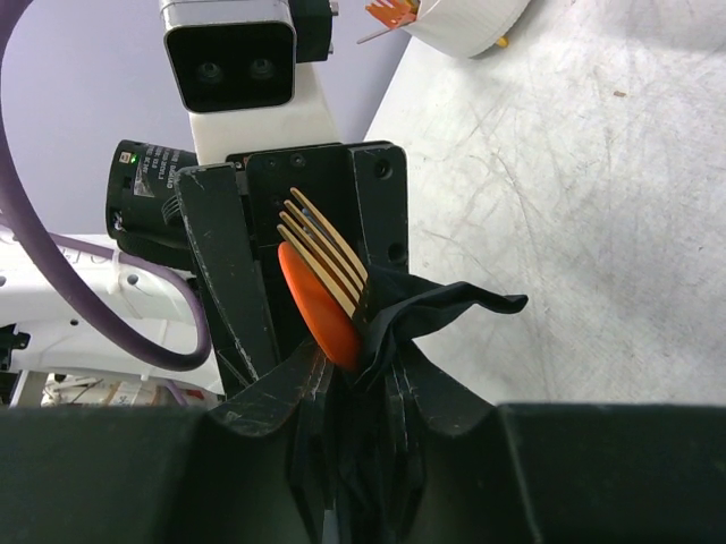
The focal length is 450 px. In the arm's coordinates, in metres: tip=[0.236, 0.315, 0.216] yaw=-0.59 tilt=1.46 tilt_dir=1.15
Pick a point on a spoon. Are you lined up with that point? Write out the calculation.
Spoon: at (318, 306)
Where the gripper would land if lowered straight down: (677, 401)
Error right in the picture ≈ 0.028 m (measured in the arm's xy plane; from this camera angle, the point appears left of the landing spot)
Error up in the picture ≈ -0.010 m (measured in the arm's xy plane; from this camera angle, the point appears above the landing spot)
Picture right, in the arm's axes = (cos(yaw), sin(yaw)) = (cos(-0.59), sin(-0.59)) = (0.831, -0.556)
Picture up, in the arm's axes = (-sin(yaw), cos(yaw)) = (0.556, 0.831)
Move = error right * picture right + error up * picture up = 0.028 * (0.831, -0.556) + (-0.010) * (0.556, 0.831) = (0.018, -0.024) m
New position = tip + move = (0.236, 0.315) + (0.018, -0.024) = (0.254, 0.291) m
Distance to move = sqrt(0.018^2 + (-0.024)^2) = 0.030 m
Lined up (within 0.02 m)? 0.030 >= 0.02, so no
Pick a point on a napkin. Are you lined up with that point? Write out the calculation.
Napkin: at (442, 306)
Where the gripper would land if lowered straight down: (677, 401)
Error right in the picture ≈ 0.041 m (measured in the arm's xy plane; from this camera angle, the point appears left of the landing spot)
Error up in the picture ≈ -0.007 m (measured in the arm's xy plane; from this camera angle, the point appears above the landing spot)
Picture right, in the arm's axes = (cos(yaw), sin(yaw)) = (cos(-0.59), sin(-0.59)) = (0.831, -0.556)
Picture up, in the arm's axes = (-sin(yaw), cos(yaw)) = (0.556, 0.831)
Move = error right * picture right + error up * picture up = 0.041 * (0.831, -0.556) + (-0.007) * (0.556, 0.831) = (0.030, -0.029) m
New position = tip + move = (0.236, 0.315) + (0.030, -0.029) = (0.266, 0.286) m
Distance to move = sqrt(0.030^2 + (-0.029)^2) = 0.042 m
Lined up (within 0.02 m)? 0.042 >= 0.02, so no
